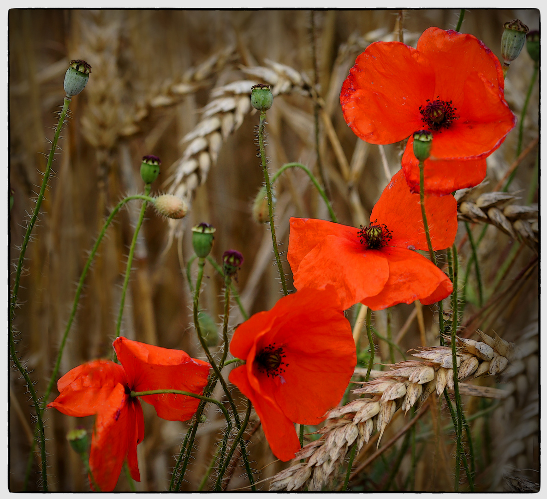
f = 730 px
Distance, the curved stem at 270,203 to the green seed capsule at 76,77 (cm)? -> 9.2 cm
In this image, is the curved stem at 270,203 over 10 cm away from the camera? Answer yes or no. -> yes
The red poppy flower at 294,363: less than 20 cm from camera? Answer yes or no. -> no
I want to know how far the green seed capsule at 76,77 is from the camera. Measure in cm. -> 29.3 cm
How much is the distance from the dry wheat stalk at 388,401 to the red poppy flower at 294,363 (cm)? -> 4.0 cm
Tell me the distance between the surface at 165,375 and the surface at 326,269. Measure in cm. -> 7.9 cm
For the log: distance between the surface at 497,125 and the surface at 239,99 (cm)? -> 15.3 cm
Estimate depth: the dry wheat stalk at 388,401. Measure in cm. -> 28.6 cm
